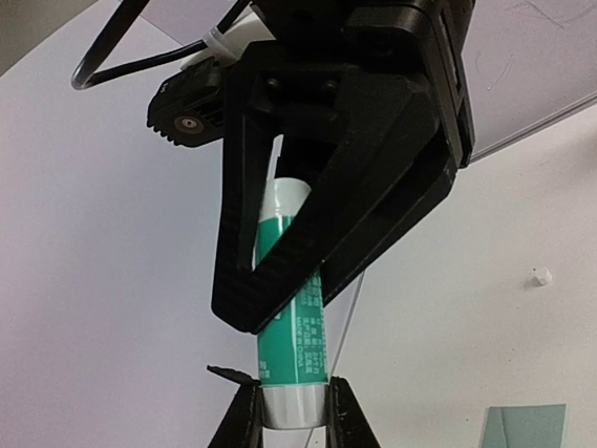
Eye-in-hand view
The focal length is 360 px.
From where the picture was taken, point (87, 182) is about 57.3cm away.
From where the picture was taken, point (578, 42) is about 45.7cm away.
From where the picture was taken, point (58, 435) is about 41.4cm away.
